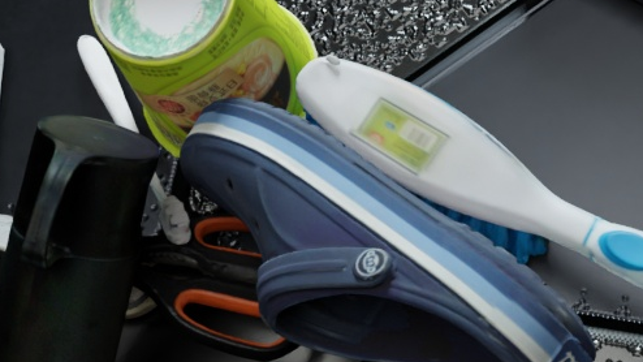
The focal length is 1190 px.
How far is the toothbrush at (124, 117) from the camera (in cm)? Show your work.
Edge pixels: (86, 34), (184, 244)
Real size parallel to the image plane ~ 13.5 cm
Apparent size = sqrt((184 - 86)**2 + (244 - 34)**2) = 232 px
Depth = focal length * real size / apparent size = 1190 * 13.5 / 232 = 69.2 cm
